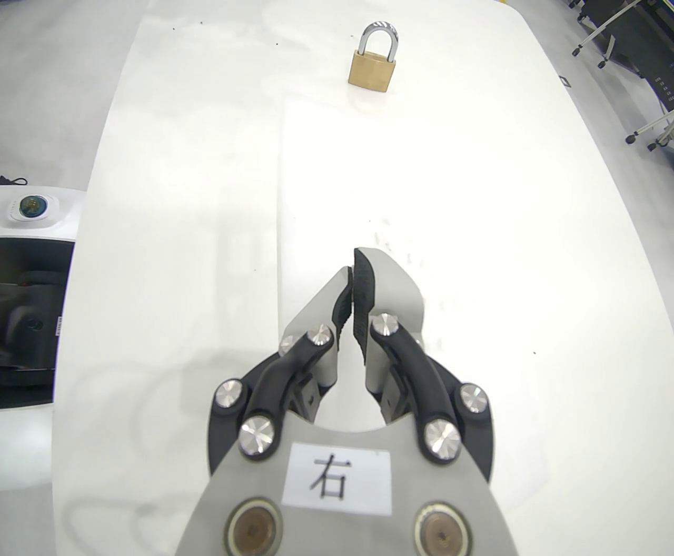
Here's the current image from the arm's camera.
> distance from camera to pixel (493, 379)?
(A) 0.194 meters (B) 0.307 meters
A
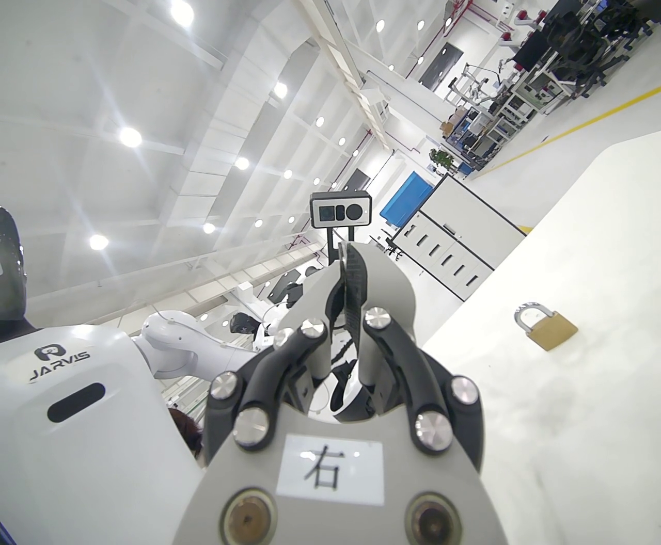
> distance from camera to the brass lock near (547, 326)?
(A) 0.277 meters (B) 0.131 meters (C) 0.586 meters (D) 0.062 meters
A
